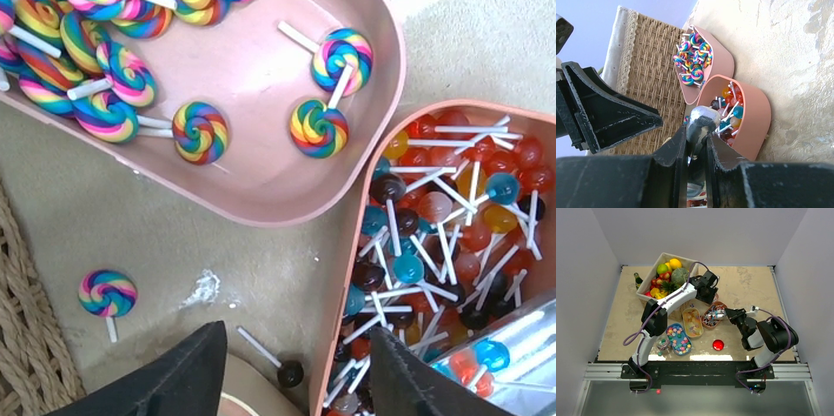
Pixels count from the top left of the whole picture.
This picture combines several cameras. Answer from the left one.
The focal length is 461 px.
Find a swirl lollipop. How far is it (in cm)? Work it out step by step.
Position in the image: (106, 293)
Opposite edges: (93, 314), (131, 282)
Size in the image = √((131 - 93)² + (314 - 282)²) = 50 px
Actual size ≈ 2.5 cm
Depth = focal length · actual size / size in the image = 461 · 2.5 / 50 = 23.1 cm
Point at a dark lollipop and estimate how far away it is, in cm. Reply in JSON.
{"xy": [289, 374], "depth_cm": 24.0}
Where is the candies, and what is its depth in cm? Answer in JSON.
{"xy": [444, 219], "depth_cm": 20.3}
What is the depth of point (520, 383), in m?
0.18
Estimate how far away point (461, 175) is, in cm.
20.7
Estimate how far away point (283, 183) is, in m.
0.21
